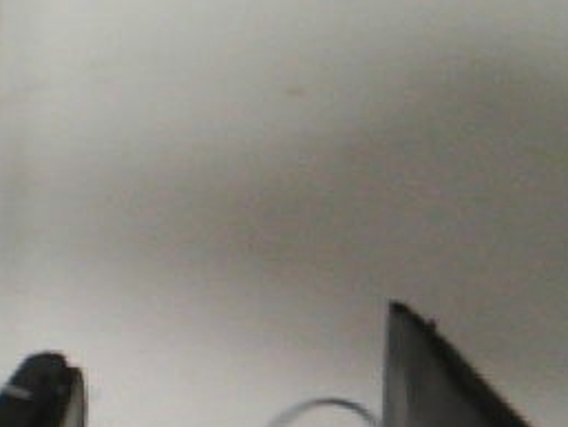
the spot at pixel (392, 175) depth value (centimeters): 19.6
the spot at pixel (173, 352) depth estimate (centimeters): 19.9
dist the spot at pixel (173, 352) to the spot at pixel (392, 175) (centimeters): 5.1
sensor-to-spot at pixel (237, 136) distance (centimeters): 19.4
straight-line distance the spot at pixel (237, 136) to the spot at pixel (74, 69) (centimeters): 3.2
